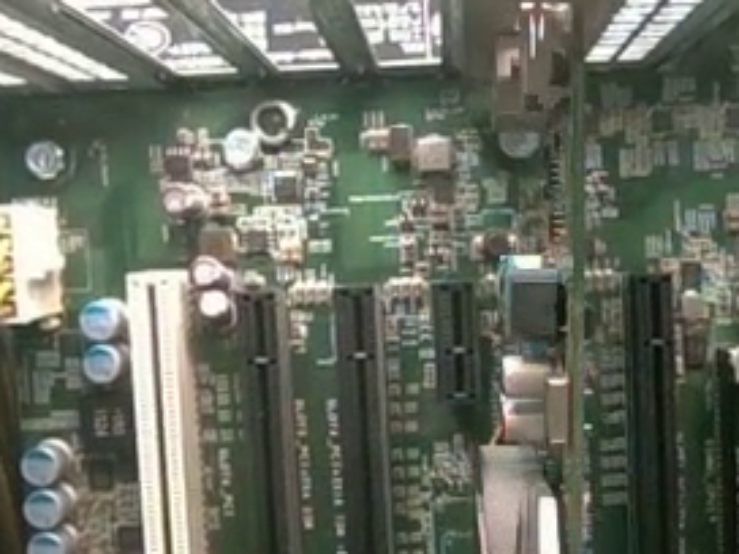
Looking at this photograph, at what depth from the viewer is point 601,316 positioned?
0.23 m

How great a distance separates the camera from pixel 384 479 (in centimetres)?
23.0

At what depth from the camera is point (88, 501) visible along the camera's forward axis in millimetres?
235

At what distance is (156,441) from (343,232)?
0.06 m

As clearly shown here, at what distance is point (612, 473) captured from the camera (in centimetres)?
22.6

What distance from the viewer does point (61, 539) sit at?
9.08 inches

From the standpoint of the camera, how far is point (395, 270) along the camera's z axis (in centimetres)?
23.0

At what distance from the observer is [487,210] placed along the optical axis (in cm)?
22.8

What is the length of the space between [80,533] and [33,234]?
0.07 metres

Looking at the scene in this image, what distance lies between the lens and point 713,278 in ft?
0.74

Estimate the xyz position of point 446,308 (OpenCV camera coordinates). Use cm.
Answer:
(1.7, 0.7, 22.6)

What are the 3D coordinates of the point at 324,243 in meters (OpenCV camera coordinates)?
(-0.009, -0.007, 0.231)

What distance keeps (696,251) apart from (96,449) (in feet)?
0.45

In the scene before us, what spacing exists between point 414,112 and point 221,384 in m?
0.07

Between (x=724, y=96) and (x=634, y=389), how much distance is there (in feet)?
0.21

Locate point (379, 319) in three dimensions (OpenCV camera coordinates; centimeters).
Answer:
(0.2, 0.9, 22.9)

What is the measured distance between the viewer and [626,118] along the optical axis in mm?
225

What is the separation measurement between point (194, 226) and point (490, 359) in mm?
69
